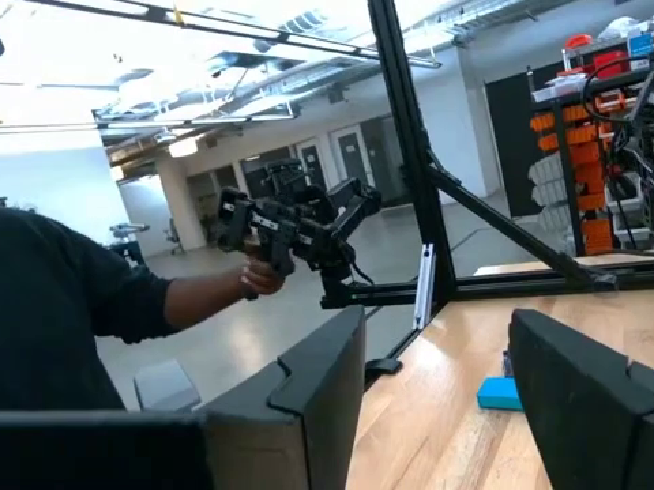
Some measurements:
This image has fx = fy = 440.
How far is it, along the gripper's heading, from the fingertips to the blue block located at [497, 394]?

256 mm

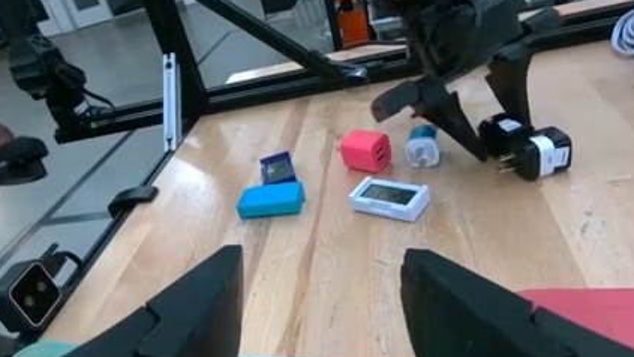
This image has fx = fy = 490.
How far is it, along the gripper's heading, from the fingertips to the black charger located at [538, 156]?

277 mm

